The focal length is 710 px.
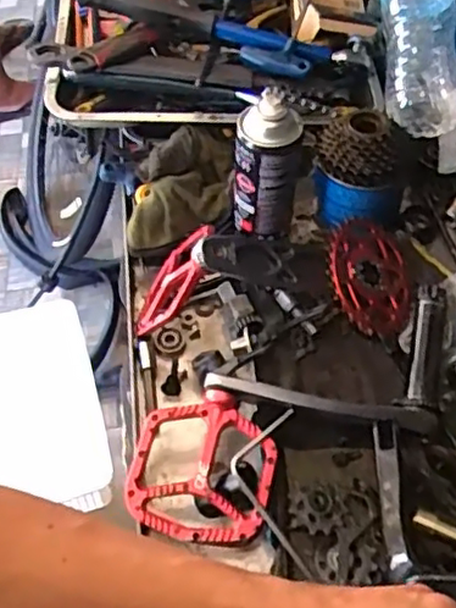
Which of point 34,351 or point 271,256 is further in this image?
point 34,351

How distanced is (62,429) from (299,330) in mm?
757

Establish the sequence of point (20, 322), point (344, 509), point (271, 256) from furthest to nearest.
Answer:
point (20, 322)
point (271, 256)
point (344, 509)

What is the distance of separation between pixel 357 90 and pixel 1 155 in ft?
5.20

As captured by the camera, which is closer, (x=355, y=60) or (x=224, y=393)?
(x=224, y=393)

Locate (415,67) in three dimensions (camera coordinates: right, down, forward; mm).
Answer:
(210, -263, 753)

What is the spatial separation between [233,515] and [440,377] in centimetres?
22.8

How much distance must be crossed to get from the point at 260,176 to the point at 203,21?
267mm

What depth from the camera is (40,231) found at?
1860mm

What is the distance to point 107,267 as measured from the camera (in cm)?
183.7

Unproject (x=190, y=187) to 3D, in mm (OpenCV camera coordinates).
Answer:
(-40, -127, 756)

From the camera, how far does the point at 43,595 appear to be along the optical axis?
40.8 cm

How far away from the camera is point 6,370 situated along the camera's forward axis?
1270 millimetres

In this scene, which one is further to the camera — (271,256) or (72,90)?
(72,90)

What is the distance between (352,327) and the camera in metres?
0.71

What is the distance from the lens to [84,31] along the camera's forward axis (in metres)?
0.90

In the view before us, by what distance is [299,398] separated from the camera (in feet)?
2.01

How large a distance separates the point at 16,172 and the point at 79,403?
1.02 meters

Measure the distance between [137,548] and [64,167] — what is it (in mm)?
1728

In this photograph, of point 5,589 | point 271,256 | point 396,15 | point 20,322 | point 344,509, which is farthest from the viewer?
point 20,322

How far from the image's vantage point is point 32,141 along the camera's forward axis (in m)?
2.14

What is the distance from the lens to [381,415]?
613mm

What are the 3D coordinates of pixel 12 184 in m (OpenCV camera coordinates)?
(-0.632, -0.352, 2.061)
